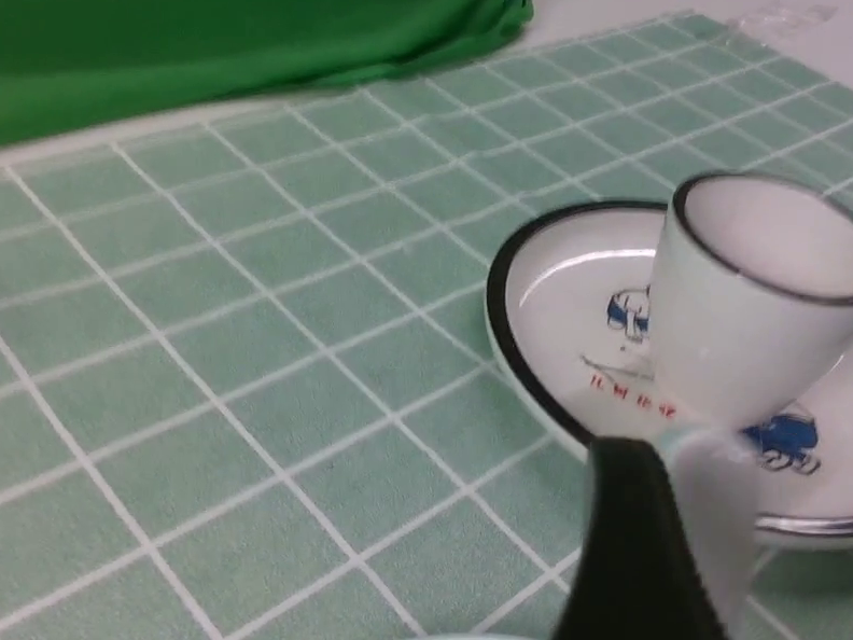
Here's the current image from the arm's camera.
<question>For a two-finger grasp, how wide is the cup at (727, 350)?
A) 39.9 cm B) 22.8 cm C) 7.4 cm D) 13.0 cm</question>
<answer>C)</answer>
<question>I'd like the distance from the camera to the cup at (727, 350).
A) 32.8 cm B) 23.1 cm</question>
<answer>A)</answer>
